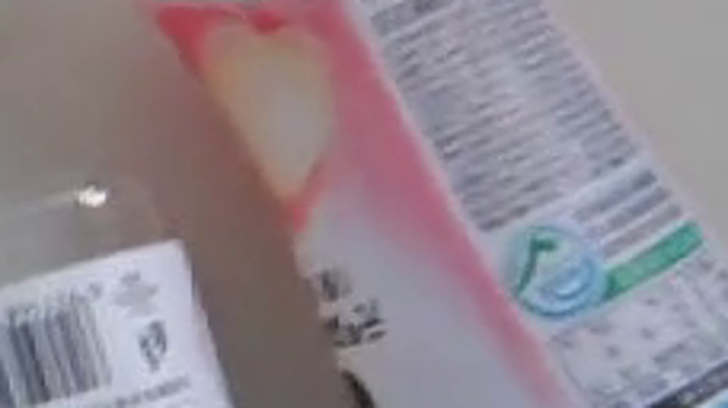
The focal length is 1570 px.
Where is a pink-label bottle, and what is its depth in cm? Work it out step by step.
Position in the image: (458, 129)
Edge pixels: (302, 266), (605, 90)
Apparent size = √((605 − 302)² + (266 − 90)²) = 350 px
Actual size ≈ 5.3 cm
Distance = focal length × actual size ÷ apparent size = 1570 × 5.3 ÷ 350 = 23.8 cm
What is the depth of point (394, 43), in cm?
23.1
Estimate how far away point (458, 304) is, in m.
0.23
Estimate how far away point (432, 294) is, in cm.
22.8
